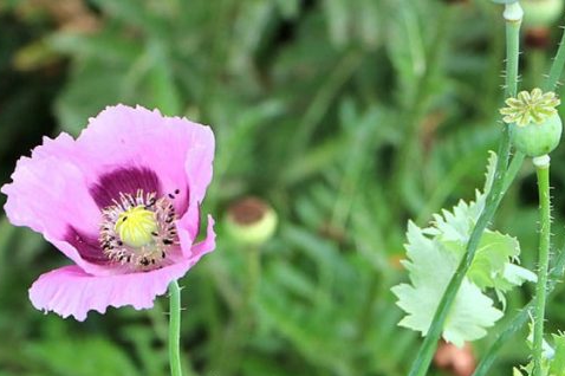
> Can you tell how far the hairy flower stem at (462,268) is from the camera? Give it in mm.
1024
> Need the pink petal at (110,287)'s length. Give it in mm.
83
